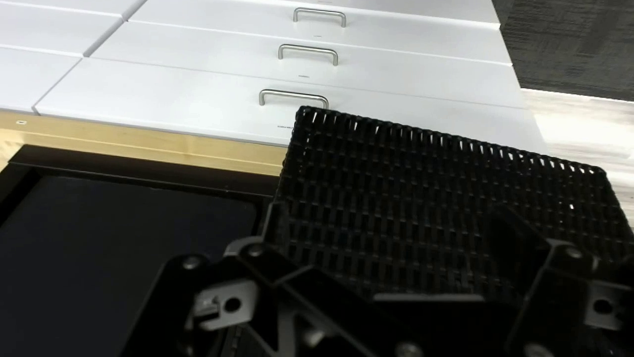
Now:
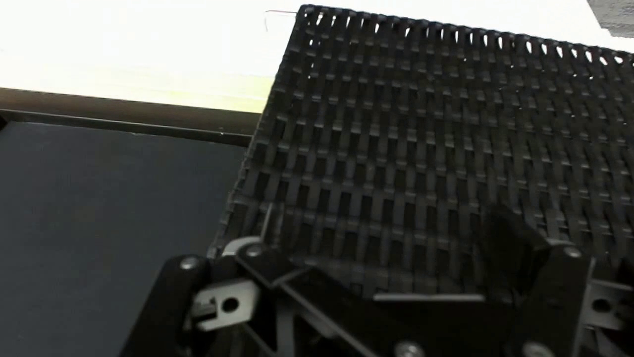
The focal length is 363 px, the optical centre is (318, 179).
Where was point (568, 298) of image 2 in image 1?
on the gripper
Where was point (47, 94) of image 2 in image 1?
[77, 153]
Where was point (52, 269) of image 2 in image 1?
[88, 306]
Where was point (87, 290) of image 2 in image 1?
[118, 324]
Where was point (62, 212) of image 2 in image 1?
[93, 257]
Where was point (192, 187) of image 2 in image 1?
[202, 236]
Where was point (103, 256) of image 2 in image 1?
[130, 294]
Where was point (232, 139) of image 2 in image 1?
[235, 195]
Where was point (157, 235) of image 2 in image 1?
hidden
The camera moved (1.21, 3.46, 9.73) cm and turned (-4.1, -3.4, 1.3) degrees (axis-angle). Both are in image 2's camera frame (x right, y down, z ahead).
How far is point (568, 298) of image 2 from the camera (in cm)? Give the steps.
Same point in image 1: it moves with the camera, so can't triangulate
Depth ~ 8.9 cm
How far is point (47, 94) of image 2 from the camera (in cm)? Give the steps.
Same point in image 1: (77, 153)
Lens distortion: small
Without the rotation = (77, 153) rotated by (4.1, 3.4, -1.3) degrees = (105, 133)
Shift in x = 105 - 47 = 58 px
Pixels from centre = 105 - 318 = -213 px
Depth = (focal length * move right - pixels from centre * move ahead) / shift = (363 * 1.21 - (-213) * 9.73) / 58 = (439.23 - (-2072.49)) / 58 = 2511.72 / 58 = 43.3 cm
